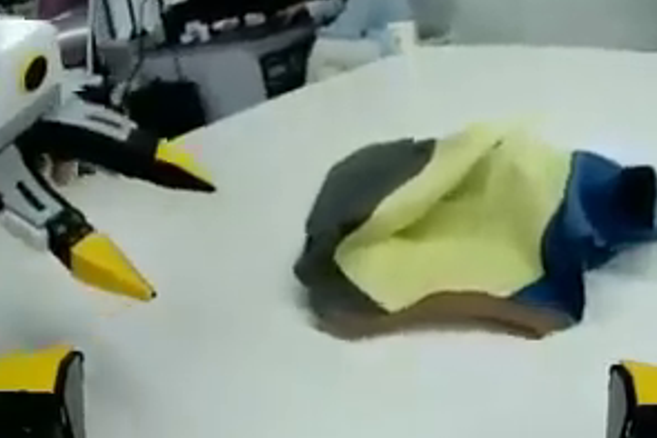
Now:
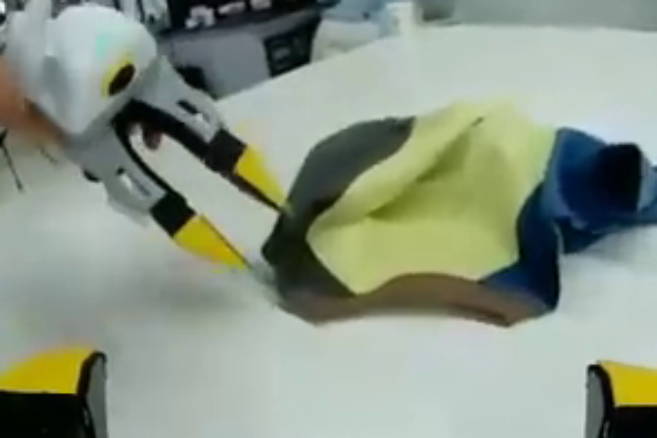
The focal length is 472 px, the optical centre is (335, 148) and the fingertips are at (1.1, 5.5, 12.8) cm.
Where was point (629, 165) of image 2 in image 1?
[645, 186]
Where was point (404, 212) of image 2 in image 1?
[429, 231]
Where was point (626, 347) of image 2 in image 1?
[648, 354]
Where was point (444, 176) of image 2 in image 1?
[467, 197]
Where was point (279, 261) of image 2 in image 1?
[312, 280]
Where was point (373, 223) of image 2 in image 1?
[398, 242]
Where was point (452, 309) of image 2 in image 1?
[484, 323]
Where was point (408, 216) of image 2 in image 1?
[434, 235]
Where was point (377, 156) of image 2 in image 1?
[401, 178]
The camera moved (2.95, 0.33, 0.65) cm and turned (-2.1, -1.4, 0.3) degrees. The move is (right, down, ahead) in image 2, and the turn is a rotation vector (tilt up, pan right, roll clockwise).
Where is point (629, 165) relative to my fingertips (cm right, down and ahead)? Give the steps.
In image 1: (645, 186)
Lens distortion: too large to triangulate
Depth by eye ≈ 24.9 cm
Right of the camera ≈ 18.0 cm
Down from the camera ≈ 1.1 cm
Offset = (right, down, depth) − fingertips = (18.0, 1.1, 24.9) − (1.1, 5.5, 12.8) = (16.9, -4.4, 12.1) cm
Between the fingers? no
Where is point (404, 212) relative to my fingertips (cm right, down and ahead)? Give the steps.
In image 1: (429, 231)
Lens distortion: small
Without the rotation = (429, 231) rotated by (2.1, 1.4, -0.3) degrees = (441, 213)
Disparity in x = 441 − 404 = 37 px
Pixels from centre = 441 − 335 = 106 px
Depth = (focal length × move right − pixels from centre × move ahead) / disparity = (472 × 2.95 − 106 × 0.65) / 37 = (1392.4 − 68.9) / 37 = 1323.5 / 37 = 35.8 cm
Right of the camera = (x − centre x) × depth / focal length = (404 − 335) × 35.8 / 472 = 5.2 cm
Down from the camera = (y − centre y) × depth / focal length = (212 − 148) × 35.8 / 472 = 4.9 cm
Offset = (right, down, depth) − fingertips = (5.2, 4.9, 35.8) − (1.1, 5.5, 12.8) = (4.1, -0.6, 23.0) cm
Between the fingers? no
